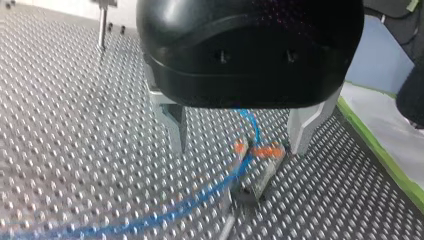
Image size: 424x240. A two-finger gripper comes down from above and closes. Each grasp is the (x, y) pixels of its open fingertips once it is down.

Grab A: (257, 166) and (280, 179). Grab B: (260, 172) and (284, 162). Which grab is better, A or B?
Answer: A

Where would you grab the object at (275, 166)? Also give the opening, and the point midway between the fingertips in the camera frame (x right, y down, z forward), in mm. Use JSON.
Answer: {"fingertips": [[257, 171], [277, 183]], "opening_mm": 33, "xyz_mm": [77, 73, 440]}

